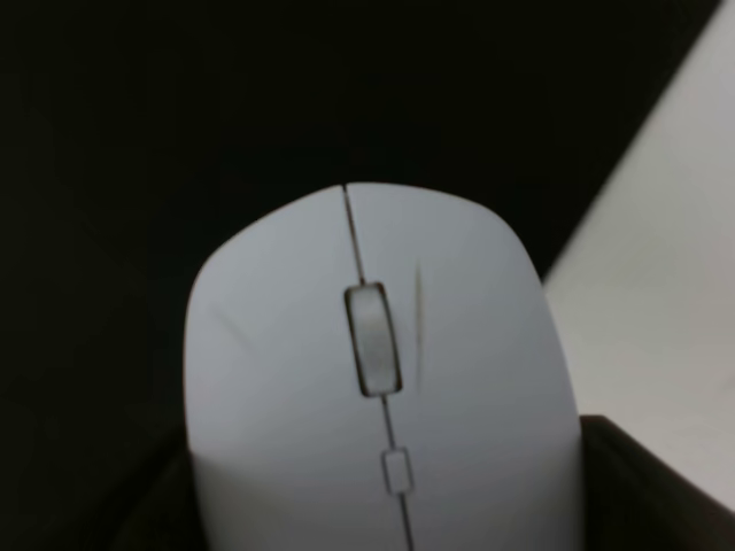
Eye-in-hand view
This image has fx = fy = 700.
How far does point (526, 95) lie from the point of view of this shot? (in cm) 21.7
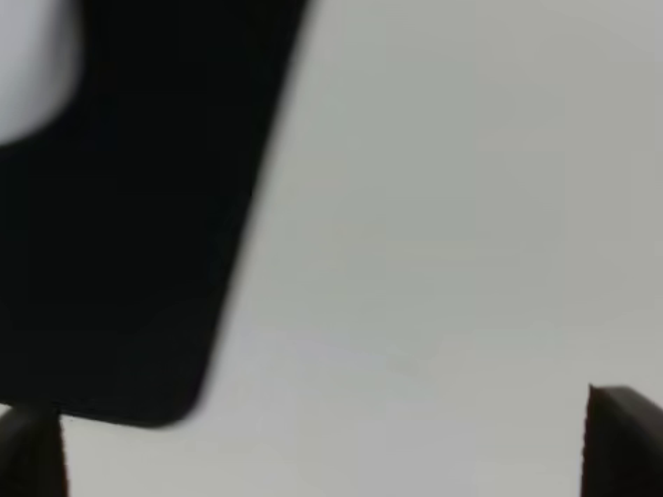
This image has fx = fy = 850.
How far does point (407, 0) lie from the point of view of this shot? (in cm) 32.6
